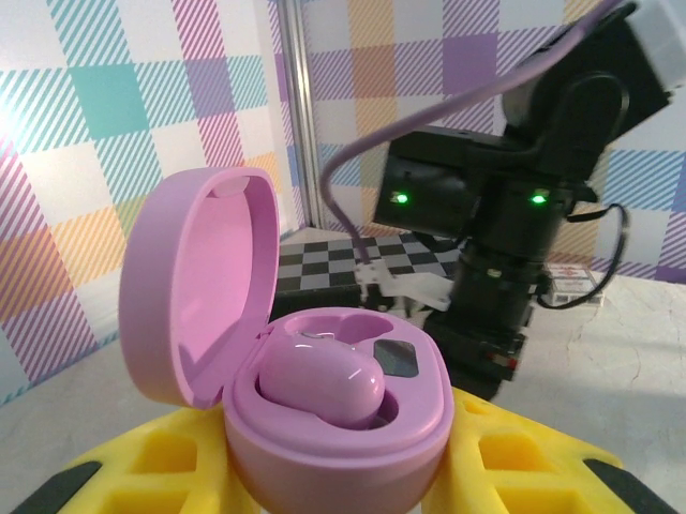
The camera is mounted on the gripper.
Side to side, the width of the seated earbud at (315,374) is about 12 mm.
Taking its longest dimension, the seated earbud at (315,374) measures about 21 mm.
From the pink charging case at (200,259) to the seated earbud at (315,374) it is 30 mm.
